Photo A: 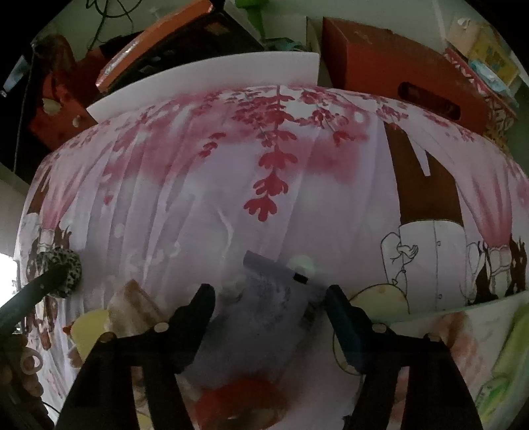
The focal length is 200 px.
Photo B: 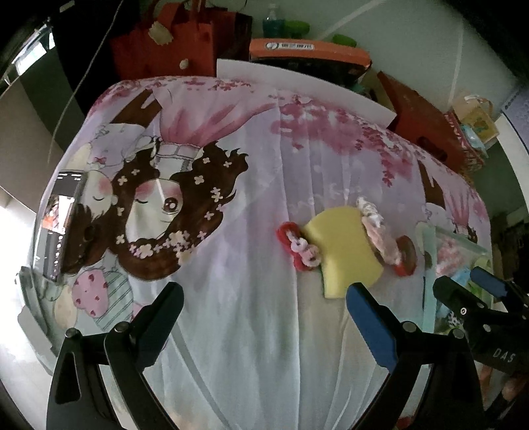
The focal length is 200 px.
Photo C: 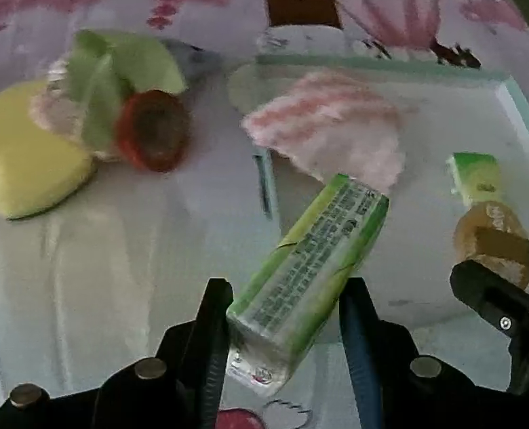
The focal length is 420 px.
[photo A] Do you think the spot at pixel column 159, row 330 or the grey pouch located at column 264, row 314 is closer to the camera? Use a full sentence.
Of the two, the spot at pixel column 159, row 330 and the grey pouch located at column 264, row 314, the one nearest the camera is the spot at pixel column 159, row 330.
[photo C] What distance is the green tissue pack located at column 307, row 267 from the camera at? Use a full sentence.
Measured from the camera, the green tissue pack located at column 307, row 267 is 4.4 in away.
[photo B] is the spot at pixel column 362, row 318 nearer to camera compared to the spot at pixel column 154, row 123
yes
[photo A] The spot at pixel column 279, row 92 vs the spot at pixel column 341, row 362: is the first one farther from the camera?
yes
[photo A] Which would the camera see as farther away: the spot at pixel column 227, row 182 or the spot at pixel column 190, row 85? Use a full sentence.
Of the spot at pixel column 227, row 182 and the spot at pixel column 190, row 85, the camera is farther from the spot at pixel column 190, row 85.
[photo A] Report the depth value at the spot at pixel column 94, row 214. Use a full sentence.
In camera coordinates, the spot at pixel column 94, row 214 has a depth of 6.4 in.
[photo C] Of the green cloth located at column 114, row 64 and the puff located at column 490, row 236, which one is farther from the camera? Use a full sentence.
Comparing how far the puff located at column 490, row 236 and the green cloth located at column 114, row 64 are from the camera, the farther is the green cloth.
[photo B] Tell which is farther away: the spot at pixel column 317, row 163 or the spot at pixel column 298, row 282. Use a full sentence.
Between the spot at pixel column 317, row 163 and the spot at pixel column 298, row 282, the greater distance from the camera belongs to the spot at pixel column 317, row 163.
